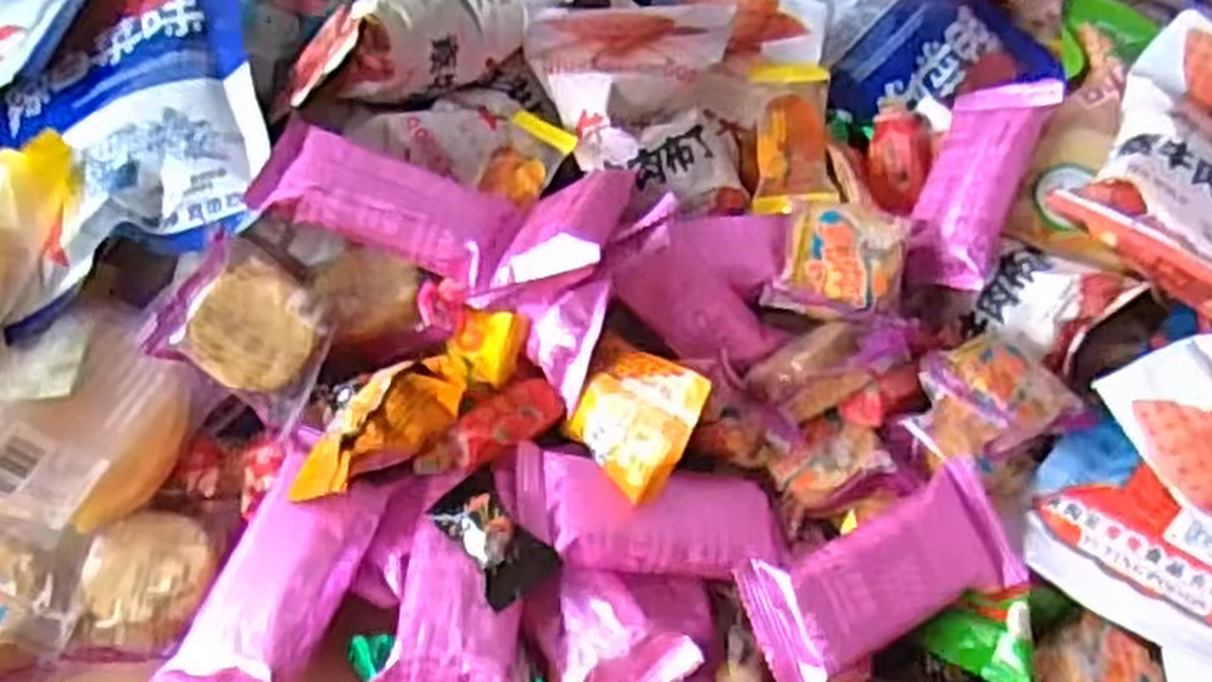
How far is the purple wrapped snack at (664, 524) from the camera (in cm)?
34.1
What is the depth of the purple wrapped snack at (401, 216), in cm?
36.1
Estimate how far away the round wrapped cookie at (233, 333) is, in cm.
35.3
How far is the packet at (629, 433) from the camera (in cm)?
34.1
